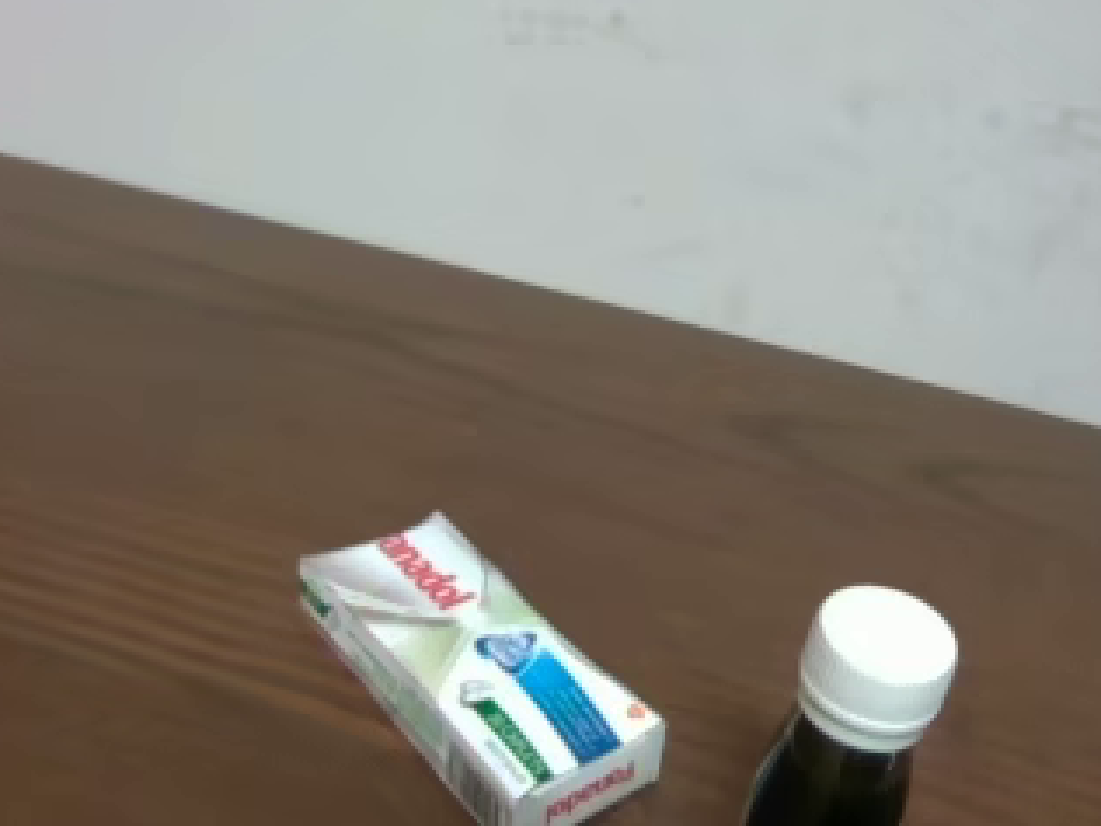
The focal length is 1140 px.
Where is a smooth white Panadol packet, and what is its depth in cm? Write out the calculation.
Pixel: (534, 733)
Endpoints: (405, 729), (538, 617)
Apparent size = √((538 - 405)² + (729 - 617)²) = 174 px
True size ≈ 4.8 cm
Distance = focal length · true size / apparent size = 1140 · 4.8 / 174 = 31.4 cm
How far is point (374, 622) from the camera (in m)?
0.327
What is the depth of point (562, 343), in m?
0.570
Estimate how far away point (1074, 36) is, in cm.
51.5
